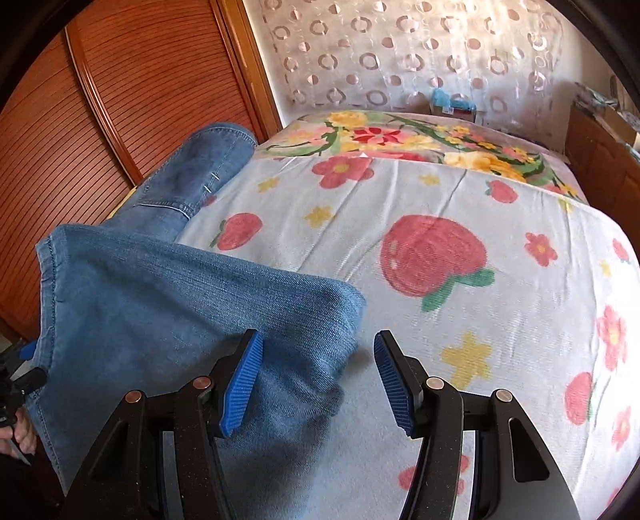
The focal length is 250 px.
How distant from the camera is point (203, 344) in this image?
0.13 meters

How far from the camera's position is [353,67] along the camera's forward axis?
130.0 cm

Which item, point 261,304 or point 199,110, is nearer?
point 261,304

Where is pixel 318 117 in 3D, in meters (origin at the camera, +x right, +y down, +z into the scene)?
(-0.003, -0.822, 1.128)

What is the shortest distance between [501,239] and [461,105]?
162.9 cm

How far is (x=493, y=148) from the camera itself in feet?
2.44

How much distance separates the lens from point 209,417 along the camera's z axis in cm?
6.4

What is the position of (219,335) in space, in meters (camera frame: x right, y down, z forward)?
(-0.058, 0.036, 0.136)

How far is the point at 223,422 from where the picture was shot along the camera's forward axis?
0.211 feet

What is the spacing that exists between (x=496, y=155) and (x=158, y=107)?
1.26 metres

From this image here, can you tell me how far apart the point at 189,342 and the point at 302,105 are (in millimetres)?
2136

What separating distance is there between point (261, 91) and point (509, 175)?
1896 mm

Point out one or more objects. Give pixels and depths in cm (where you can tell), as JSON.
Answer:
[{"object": "flowered bed cover", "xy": [440, 240]}, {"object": "jeans", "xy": [180, 304], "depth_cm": 14.6}]

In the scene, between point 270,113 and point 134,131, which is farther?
point 270,113

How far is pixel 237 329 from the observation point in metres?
0.14

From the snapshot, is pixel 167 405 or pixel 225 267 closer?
pixel 167 405

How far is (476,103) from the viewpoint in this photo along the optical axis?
1129mm

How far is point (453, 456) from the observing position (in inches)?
1.76
